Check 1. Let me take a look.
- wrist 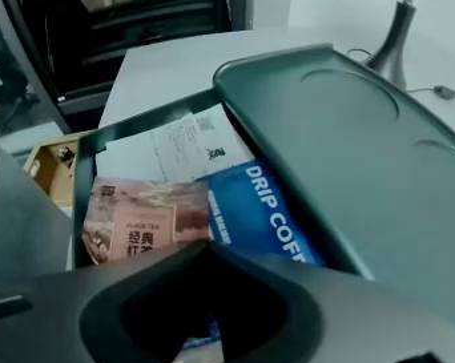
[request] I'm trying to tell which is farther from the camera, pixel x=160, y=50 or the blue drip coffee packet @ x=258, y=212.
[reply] pixel x=160, y=50
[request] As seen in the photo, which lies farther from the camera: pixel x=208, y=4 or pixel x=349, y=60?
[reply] pixel x=208, y=4
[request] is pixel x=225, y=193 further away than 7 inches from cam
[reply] no
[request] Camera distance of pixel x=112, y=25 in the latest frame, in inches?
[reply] 33.8 inches
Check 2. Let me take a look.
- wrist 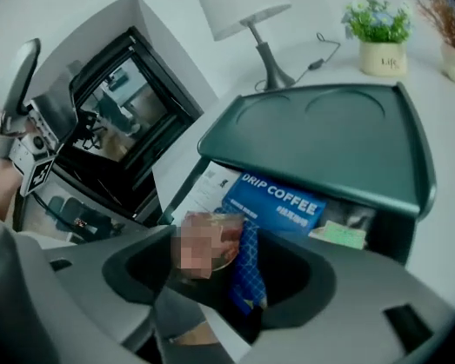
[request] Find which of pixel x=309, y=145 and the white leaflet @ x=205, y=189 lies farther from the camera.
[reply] the white leaflet @ x=205, y=189
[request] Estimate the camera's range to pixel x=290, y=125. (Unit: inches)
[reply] 4.9 inches
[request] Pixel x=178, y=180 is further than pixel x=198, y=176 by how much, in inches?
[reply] 4.9 inches
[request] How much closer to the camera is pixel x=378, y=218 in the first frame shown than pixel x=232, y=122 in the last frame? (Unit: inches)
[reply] 4.0 inches
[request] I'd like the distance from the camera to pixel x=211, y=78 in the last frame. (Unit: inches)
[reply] 17.4 inches
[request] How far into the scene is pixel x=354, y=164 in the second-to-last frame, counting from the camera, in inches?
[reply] 4.0 inches
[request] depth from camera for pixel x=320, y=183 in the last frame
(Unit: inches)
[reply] 3.3 inches
